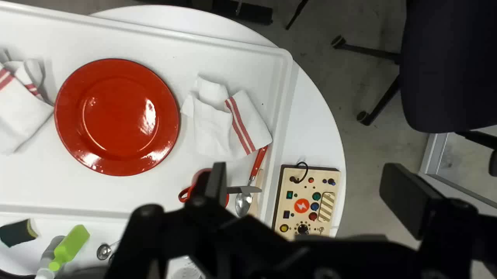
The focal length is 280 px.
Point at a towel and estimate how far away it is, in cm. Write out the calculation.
Location: (231, 133)
Endpoints: (200, 77), (241, 157)
Size in the image = √((241 − 200)² + (157 − 77)²) = 90 px
Physical size ≈ 19.4 cm
Depth = focal length × physical size ÷ size in the image = 280 × 19.4 ÷ 90 = 60.4 cm
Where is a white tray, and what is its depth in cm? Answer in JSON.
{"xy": [52, 187], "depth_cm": 65.1}
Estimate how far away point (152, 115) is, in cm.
63.7
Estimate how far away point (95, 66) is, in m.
0.583
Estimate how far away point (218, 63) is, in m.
0.632
